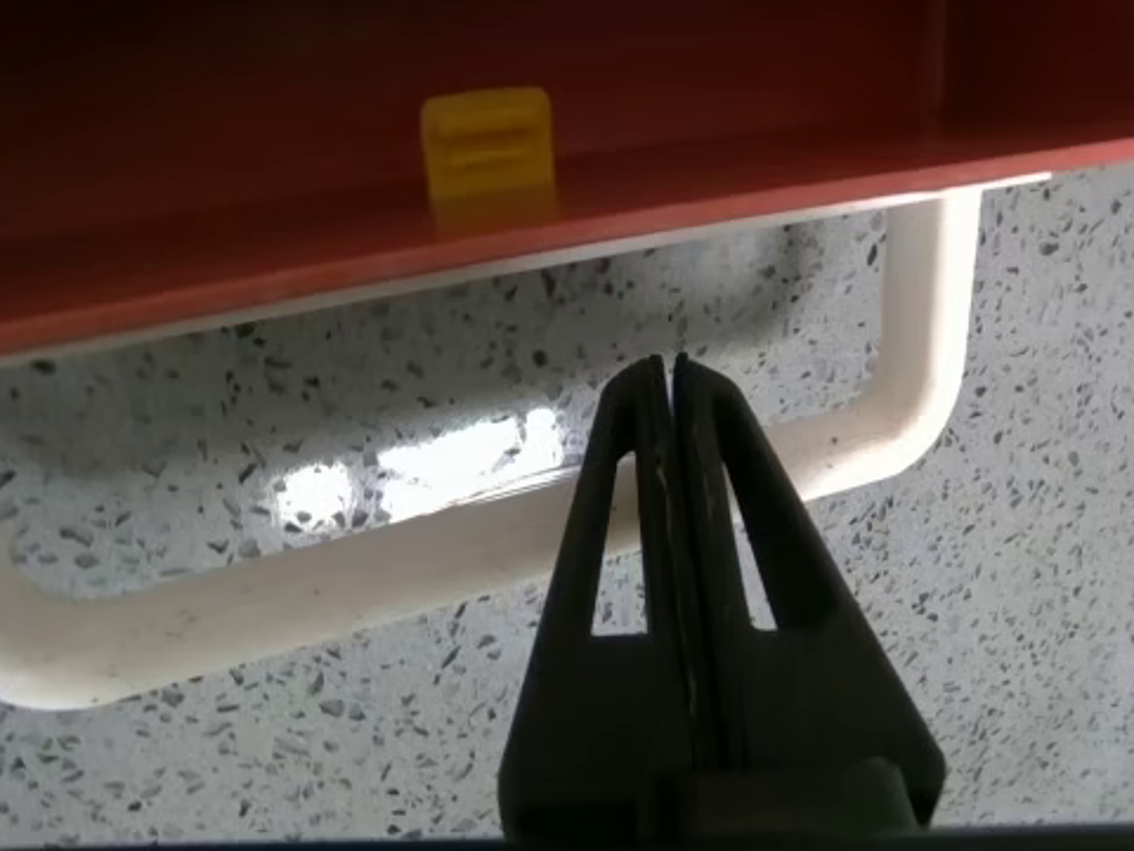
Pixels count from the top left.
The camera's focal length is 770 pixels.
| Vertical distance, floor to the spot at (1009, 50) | 2.5 centimetres |
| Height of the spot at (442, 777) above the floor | 0.0 centimetres |
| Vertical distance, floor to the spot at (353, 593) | 3.8 centimetres |
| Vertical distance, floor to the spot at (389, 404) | 0.0 centimetres |
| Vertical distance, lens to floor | 13.6 centimetres |
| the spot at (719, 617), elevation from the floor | 7.8 centimetres |
